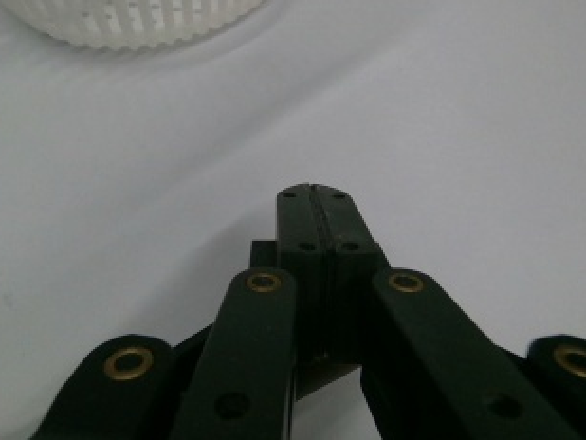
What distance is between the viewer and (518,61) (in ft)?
0.557

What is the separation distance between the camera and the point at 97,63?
0.138m

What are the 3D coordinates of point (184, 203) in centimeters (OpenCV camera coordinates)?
(-3.2, -0.5, 12.0)

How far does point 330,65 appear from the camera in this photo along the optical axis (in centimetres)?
15.3

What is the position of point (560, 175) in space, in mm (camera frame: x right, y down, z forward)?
(94, -16, 146)

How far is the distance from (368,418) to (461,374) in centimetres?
5.7

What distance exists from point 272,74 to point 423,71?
5.9cm

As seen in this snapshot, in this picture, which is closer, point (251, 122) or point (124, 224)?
point (124, 224)

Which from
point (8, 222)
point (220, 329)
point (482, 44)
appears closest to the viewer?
point (220, 329)

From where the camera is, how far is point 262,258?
0.284 ft

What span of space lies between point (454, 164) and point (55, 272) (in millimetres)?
127

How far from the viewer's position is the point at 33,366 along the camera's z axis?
9.6 centimetres

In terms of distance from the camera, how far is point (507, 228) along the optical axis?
0.437 feet

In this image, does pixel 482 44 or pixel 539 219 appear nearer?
pixel 539 219

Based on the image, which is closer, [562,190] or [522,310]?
[522,310]

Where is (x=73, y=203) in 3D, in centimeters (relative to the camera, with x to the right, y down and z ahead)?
(-6.3, -0.5, 11.5)

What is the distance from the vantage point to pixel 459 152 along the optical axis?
0.474 ft

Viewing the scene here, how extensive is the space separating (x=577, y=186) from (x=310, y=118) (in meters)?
0.096

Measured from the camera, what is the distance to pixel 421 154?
14.1 centimetres

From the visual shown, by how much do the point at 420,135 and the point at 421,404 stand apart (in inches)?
4.20

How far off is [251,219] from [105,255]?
4.2cm

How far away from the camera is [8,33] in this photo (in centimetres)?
13.9

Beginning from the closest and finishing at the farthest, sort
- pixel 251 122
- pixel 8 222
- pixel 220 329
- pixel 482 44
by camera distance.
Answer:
pixel 220 329 → pixel 8 222 → pixel 251 122 → pixel 482 44
